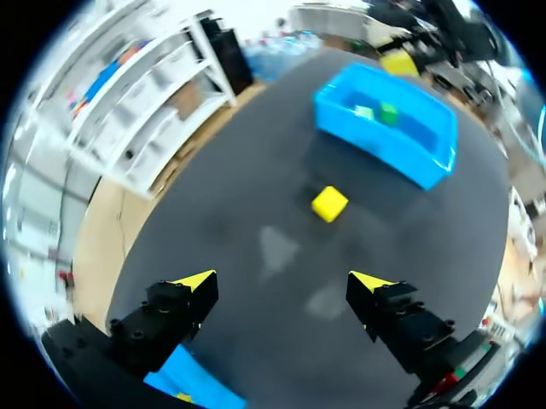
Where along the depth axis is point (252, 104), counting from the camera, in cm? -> 34.8 cm
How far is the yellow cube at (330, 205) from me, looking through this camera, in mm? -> 215 mm
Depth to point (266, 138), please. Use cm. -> 30.6 cm
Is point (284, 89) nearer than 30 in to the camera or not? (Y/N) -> Y
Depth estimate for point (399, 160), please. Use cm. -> 21.8 cm
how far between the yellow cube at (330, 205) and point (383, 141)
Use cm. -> 12.4 cm
